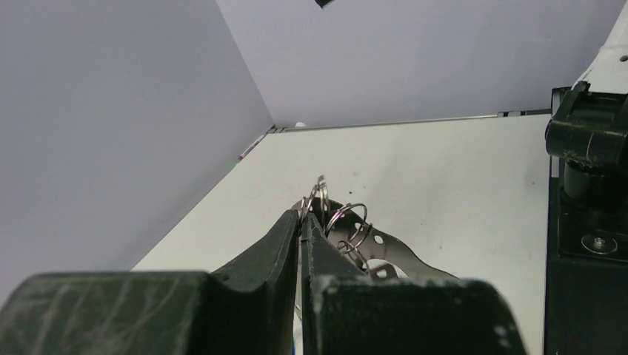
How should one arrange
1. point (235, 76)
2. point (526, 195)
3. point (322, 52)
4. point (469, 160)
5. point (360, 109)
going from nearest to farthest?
point (526, 195), point (469, 160), point (322, 52), point (360, 109), point (235, 76)

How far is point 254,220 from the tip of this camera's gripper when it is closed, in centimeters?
51.5

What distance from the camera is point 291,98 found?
0.950m

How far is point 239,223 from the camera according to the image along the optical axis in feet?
2.148

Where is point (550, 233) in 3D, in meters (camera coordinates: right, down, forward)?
(0.293, 0.064, 0.389)

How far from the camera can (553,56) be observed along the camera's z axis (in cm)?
58.3

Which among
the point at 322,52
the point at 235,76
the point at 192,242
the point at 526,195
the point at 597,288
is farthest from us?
the point at 235,76

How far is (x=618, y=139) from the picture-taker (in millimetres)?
305

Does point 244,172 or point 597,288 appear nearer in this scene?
point 597,288

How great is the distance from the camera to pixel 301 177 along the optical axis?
28.01 inches

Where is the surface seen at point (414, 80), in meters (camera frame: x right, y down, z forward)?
(0.235, -0.233, 0.733)

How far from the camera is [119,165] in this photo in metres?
0.671

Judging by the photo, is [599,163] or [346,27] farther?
[346,27]

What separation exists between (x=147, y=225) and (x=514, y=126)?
0.792 m

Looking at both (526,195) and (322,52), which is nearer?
(526,195)

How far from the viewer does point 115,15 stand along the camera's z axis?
0.645m

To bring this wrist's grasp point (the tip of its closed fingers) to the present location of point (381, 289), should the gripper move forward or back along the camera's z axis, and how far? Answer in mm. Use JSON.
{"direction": "back", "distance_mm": 117}

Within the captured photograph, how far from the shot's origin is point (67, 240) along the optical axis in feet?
1.986

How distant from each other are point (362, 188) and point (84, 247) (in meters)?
0.559

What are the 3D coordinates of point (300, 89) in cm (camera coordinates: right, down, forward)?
(-3.4, -26.1, 91.2)

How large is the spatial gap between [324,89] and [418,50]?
0.267 m

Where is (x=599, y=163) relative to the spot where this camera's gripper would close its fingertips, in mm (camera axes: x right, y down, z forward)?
(302, -35, 177)

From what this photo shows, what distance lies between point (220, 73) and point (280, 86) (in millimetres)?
172

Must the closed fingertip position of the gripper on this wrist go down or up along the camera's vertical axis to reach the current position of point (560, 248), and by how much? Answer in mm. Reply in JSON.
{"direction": "down", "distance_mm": 61}

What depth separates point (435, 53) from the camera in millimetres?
675

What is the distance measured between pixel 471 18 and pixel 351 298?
722 mm

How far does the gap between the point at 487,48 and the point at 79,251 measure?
2.936 feet
